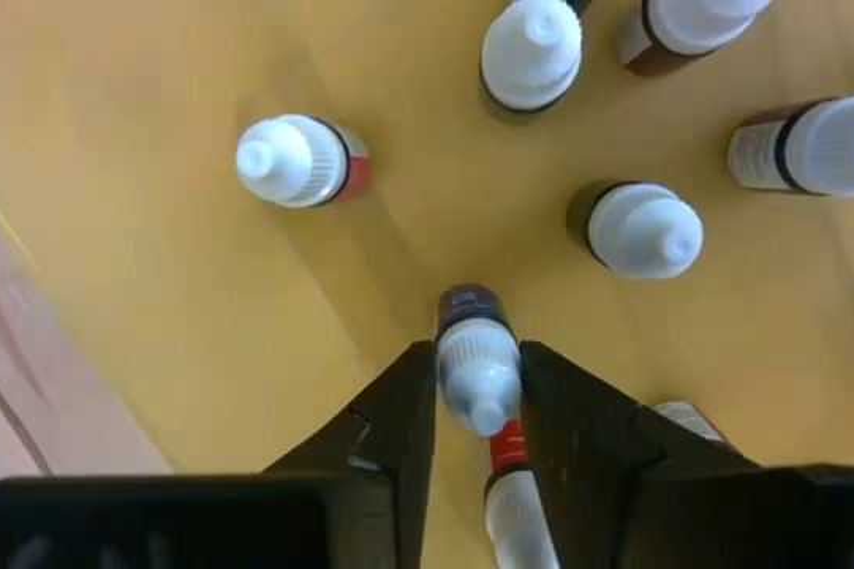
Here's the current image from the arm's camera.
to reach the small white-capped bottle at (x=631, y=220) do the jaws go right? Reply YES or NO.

YES

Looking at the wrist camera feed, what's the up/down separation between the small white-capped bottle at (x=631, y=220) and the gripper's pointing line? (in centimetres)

3.4 centimetres up

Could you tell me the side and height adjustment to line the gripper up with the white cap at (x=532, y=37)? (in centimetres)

0.5 centimetres right, 6.4 centimetres up

